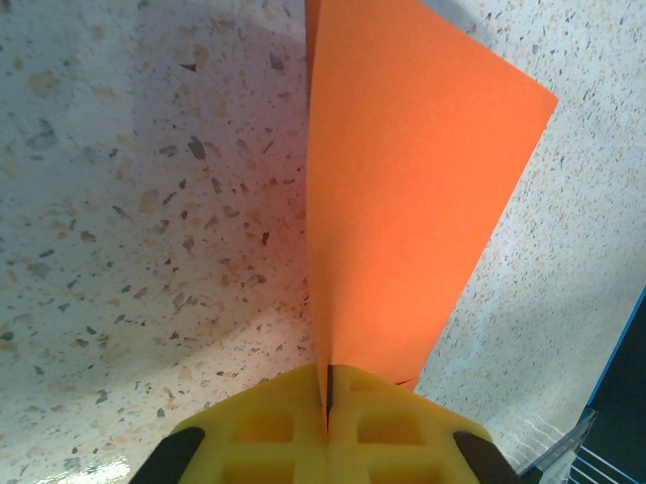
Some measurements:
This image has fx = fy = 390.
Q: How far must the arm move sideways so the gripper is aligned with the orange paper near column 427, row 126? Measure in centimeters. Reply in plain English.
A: The left/right gap between the gripper fingers and the orange paper near column 427, row 126 measures 3.0 cm to the right.
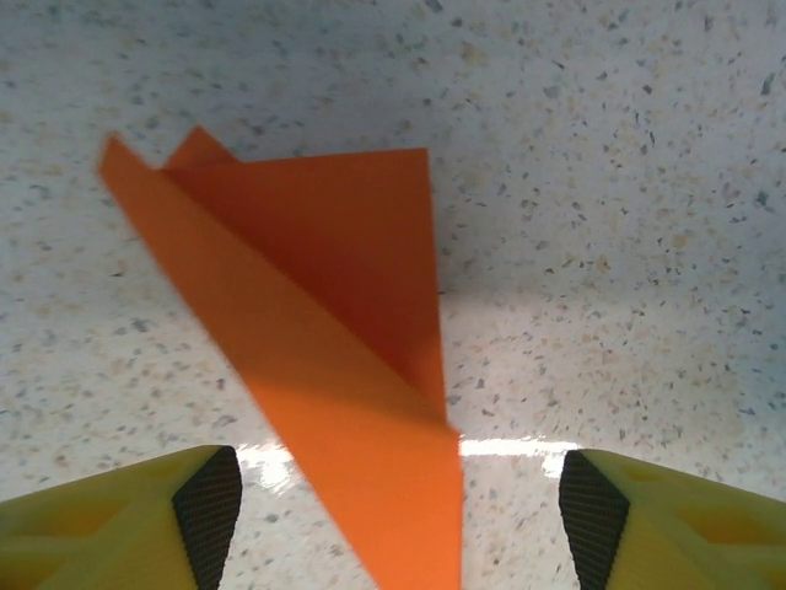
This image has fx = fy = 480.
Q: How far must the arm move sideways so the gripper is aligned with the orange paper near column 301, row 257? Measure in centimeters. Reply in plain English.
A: The left/right gap between the gripper fingers and the orange paper near column 301, row 257 measures 2.8 cm to the left.
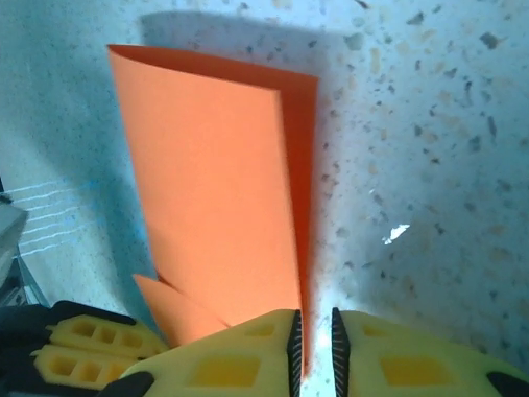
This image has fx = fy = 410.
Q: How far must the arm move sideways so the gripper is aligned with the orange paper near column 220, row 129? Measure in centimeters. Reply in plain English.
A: The left/right gap between the gripper fingers and the orange paper near column 220, row 129 measures 2.5 cm to the left.
